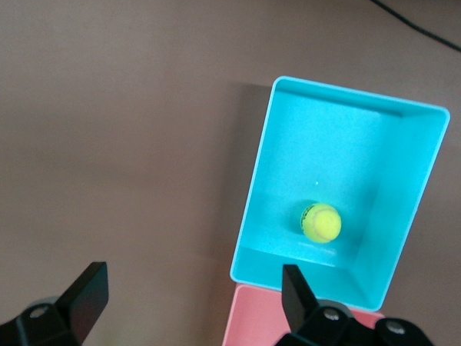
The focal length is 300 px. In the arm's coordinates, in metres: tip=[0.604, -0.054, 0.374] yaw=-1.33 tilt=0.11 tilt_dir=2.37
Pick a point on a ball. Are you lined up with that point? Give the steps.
Ball: pixel (322, 223)
Going straight down, the gripper lands at: (228, 160)
Offset right in the picture: about 0.155 m
Offset up in the picture: about -0.095 m
Picture right, in the arm's axes = (cos(yaw), sin(yaw)) = (cos(-1.33), sin(-1.33)) = (0.238, -0.971)
Picture up, in the arm's axes = (-sin(yaw), cos(yaw)) = (0.971, 0.238)
Move = offset right * picture right + offset up * picture up = 0.155 * (0.238, -0.971) + (-0.095) * (0.971, 0.238) = (-0.055, -0.173) m
Goal = tip + move = (0.604, -0.054) + (-0.055, -0.173) = (0.549, -0.227) m
Distance to move = sqrt((-0.055)^2 + (-0.173)^2) = 0.182 m
Lined up (within 0.02 m)? 0.182 >= 0.02, so no
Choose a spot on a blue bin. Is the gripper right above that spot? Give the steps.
Blue bin: pixel (338, 147)
Going straight down, the gripper lands at: (228, 160)
Offset right in the picture: about 0.191 m
Offset up in the picture: about 0.022 m
Picture right, in the arm's axes = (cos(yaw), sin(yaw)) = (cos(-1.33), sin(-1.33)) = (0.238, -0.971)
Picture up, in the arm's axes = (-sin(yaw), cos(yaw)) = (0.971, 0.238)
Move = offset right * picture right + offset up * picture up = 0.191 * (0.238, -0.971) + 0.022 * (0.971, 0.238) = (0.067, -0.180) m
Goal = tip + move = (0.604, -0.054) + (0.067, -0.180) = (0.671, -0.234) m
Distance to move = sqrt(0.067^2 + (-0.180)^2) = 0.192 m
Lined up (within 0.02 m)? 0.192 >= 0.02, so no
